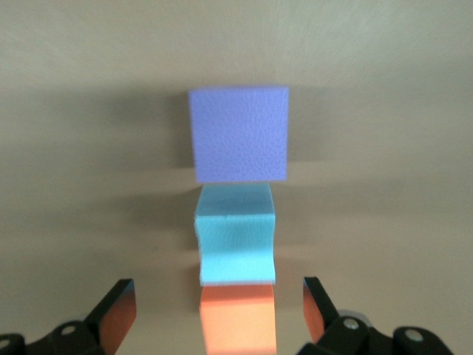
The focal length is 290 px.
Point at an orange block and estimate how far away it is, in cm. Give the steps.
Location: (238, 322)
Endpoints: (201, 319), (275, 319)
Size in pixels = 275 - 201 = 74 px
Real size ≈ 6.3 cm
Distance = focal length · real size / size in pixels = 290 · 6.3 / 74 = 24.7 cm
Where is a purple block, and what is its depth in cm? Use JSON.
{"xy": [239, 134], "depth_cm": 18.2}
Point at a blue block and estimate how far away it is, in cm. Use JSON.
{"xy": [236, 244], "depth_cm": 20.4}
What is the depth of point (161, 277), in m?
0.304
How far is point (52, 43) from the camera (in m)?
0.221
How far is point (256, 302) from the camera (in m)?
0.238
